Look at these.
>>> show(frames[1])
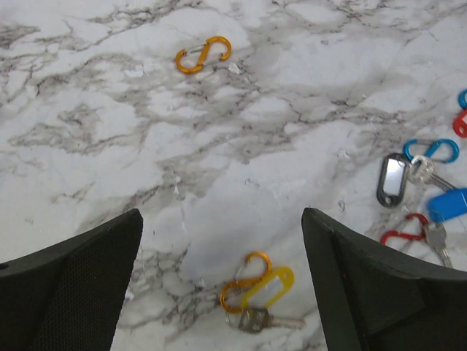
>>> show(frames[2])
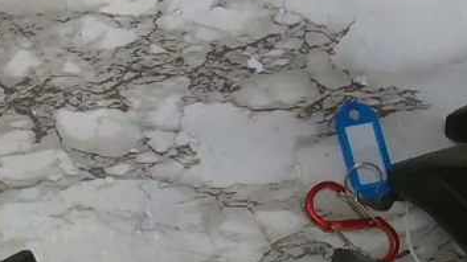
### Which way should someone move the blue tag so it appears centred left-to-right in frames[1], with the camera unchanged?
Left

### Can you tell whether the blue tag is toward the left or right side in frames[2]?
Right

